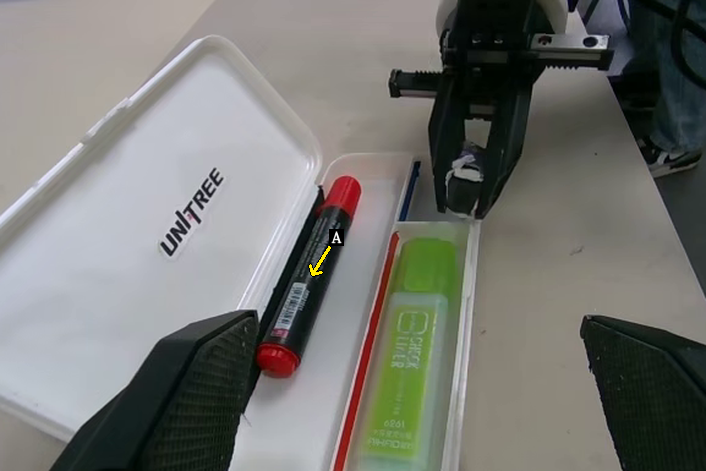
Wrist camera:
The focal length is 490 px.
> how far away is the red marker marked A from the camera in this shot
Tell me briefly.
Roughly 8.6 in.
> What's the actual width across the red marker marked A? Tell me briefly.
Around 0.6 in across.
